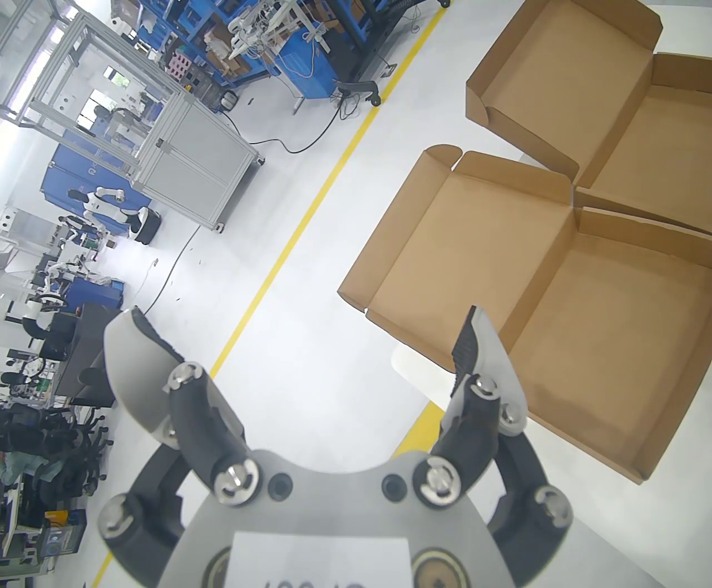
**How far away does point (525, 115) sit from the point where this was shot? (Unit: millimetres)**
Roughly 394 millimetres.

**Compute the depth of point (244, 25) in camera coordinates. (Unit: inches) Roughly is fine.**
Roughly 66 inches from the viewpoint.

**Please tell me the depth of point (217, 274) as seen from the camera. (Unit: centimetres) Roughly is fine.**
240 centimetres or so.

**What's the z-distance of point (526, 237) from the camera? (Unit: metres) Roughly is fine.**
I'd estimate 0.40 metres.

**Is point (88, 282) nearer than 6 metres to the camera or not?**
yes

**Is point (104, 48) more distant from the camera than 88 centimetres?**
yes

